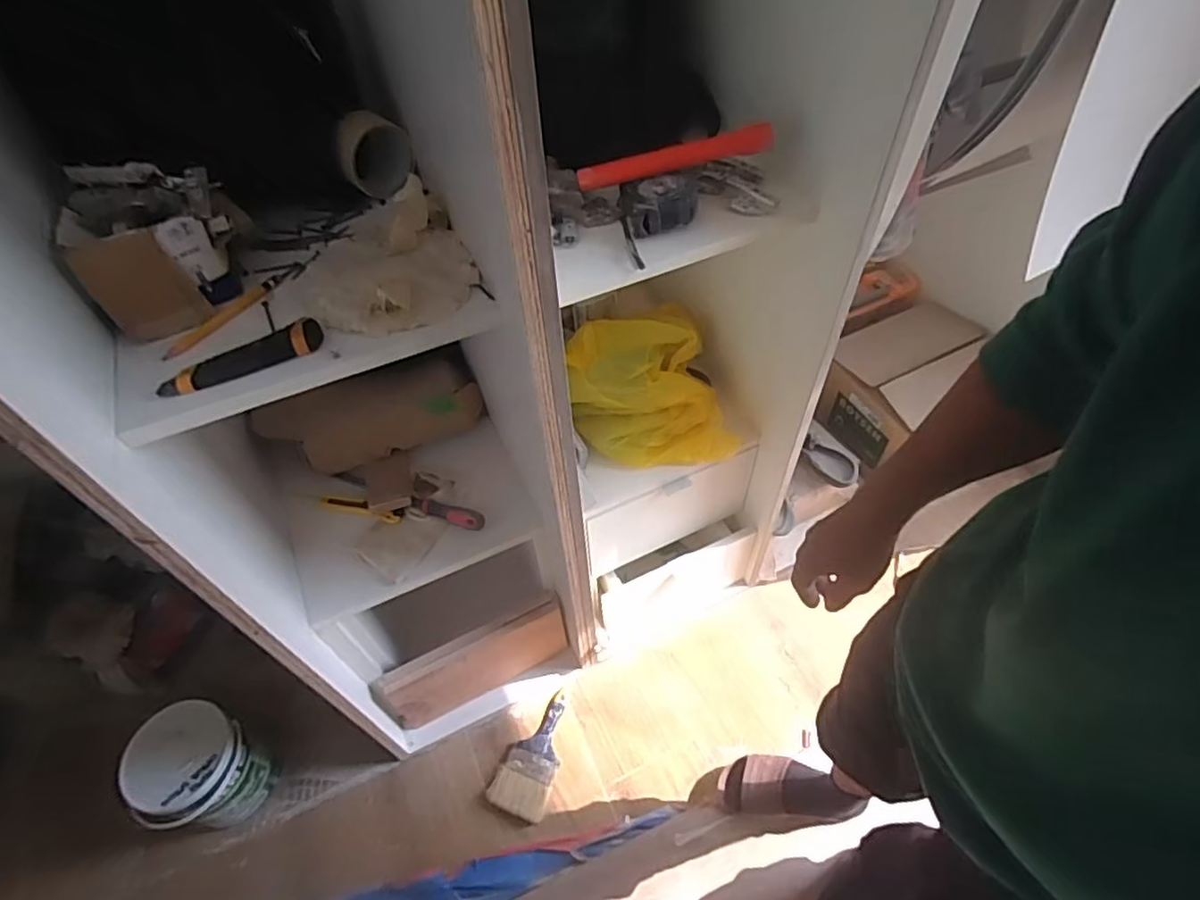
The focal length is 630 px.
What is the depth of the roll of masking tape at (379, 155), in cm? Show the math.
Edges: (374, 113), (374, 199)
Actual size across the line of sight ≈ 10.6 cm
Size in pixels = 199 - 113 = 86 px
Distance = focal length · actual size / size in pixels = 630 · 10.6 / 86 = 77.7 cm
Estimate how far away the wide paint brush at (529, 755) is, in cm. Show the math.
Edges: (565, 691), (503, 812)
Actual size across the line of sight ≈ 26.5 cm
Size in pixels = √((565 - 503)² + (812 - 691)²) = 136 px
Distance = focal length · actual size / size in pixels = 630 · 26.5 / 136 = 122.8 cm
